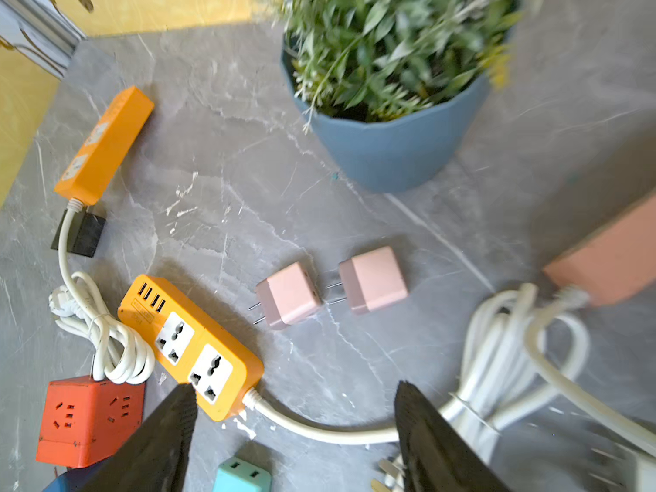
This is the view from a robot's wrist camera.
Operator: A person faces the camera. To push the empty-socketed orange power strip seen at column 189, row 344 toward the pink plug seen at column 288, row 300, which way should they slide it, their left or right?
Robot: left
Operator: Would tapping the empty-socketed orange power strip seen at column 189, row 344 from the left move it closer to the middle of the image?
Robot: yes
